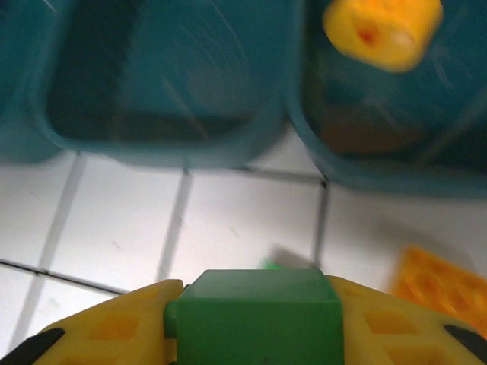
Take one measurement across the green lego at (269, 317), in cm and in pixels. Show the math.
True size ≈ 4.2 cm
Edge pixels: (164, 317), (342, 317)
Size in the image = 342 - 164 = 178 px
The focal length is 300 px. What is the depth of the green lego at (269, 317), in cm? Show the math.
Distance = focal length · true size / size in the image = 300 · 4.2 / 178 = 7.1 cm
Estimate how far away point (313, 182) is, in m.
0.20
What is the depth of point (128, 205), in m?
0.23
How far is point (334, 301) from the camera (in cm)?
6.8
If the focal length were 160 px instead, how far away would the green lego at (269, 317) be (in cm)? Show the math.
Distance = focal length · true size / size in the image = 160 · 4.2 / 178 = 3.8 cm
